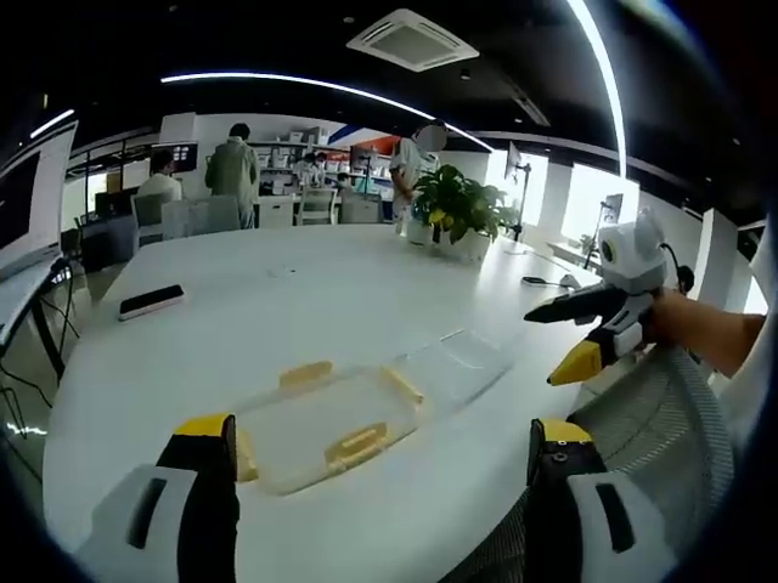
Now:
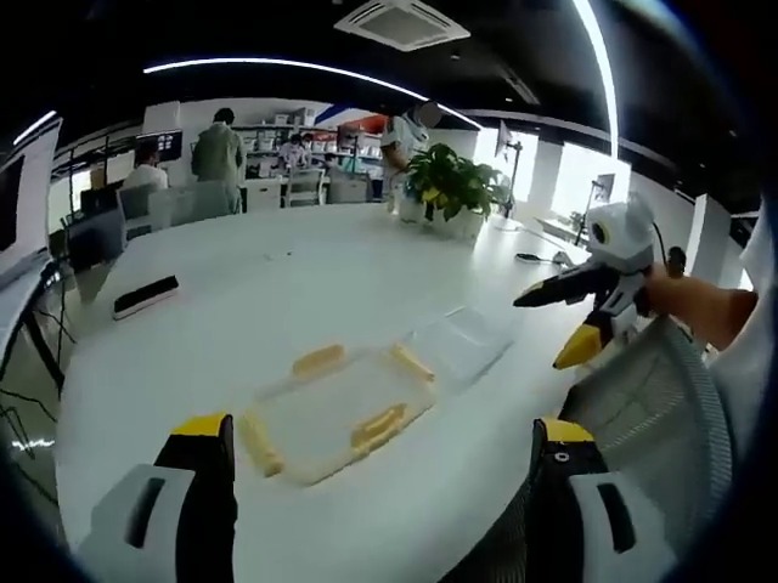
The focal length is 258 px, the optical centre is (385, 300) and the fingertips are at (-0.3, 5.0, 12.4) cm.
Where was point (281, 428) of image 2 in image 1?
[262, 437]
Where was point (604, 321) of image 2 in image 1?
[607, 338]
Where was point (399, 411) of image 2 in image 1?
[380, 430]
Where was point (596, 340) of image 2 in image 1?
[596, 356]
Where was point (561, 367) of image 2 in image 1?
[556, 383]
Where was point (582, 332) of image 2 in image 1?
[582, 347]
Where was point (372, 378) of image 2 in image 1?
[359, 396]
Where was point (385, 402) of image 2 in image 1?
[368, 420]
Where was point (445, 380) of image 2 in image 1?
[435, 402]
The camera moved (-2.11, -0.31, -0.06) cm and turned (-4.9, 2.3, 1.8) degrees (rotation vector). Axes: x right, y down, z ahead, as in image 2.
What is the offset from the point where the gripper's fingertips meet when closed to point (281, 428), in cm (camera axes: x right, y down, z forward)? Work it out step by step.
In image 1: (262, 437)
Lens distortion: too large to triangulate
Depth by eye ≈ 20.1 cm
Right of the camera ≈ -9.6 cm
Down from the camera ≈ 11.7 cm
From the fingertips = (right, down, depth) − fingertips = (-9.6, 11.7, 20.1) − (-0.3, 5.0, 12.4) = (-9.3, 6.7, 7.7) cm
Between the fingers? no
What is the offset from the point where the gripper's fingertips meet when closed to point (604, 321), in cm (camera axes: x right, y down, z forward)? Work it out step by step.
In image 1: (607, 338)
Lens distortion: too large to triangulate
Depth by eye ≈ 16.6 cm
Right of the camera ≈ 19.5 cm
Down from the camera ≈ 1.9 cm
From the fingertips = (right, down, depth) − fingertips = (19.5, 1.9, 16.6) − (-0.3, 5.0, 12.4) = (19.8, -3.1, 4.2) cm
Between the fingers? no
